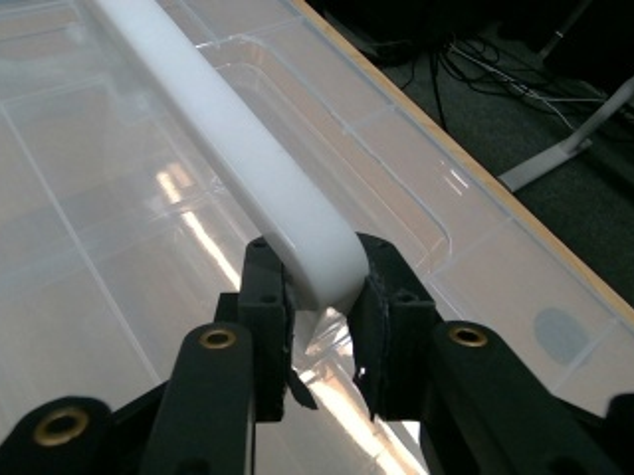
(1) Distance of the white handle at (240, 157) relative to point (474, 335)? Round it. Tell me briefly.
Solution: The distance is about 6 centimeters.
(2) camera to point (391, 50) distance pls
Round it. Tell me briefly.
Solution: About 164 centimeters from the camera.
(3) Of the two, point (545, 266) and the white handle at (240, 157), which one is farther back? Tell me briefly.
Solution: Point (545, 266) is deeper.
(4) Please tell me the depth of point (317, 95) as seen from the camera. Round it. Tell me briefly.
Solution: It's about 44 centimeters away.
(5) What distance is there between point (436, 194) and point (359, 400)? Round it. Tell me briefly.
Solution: Looks like 20 centimeters.
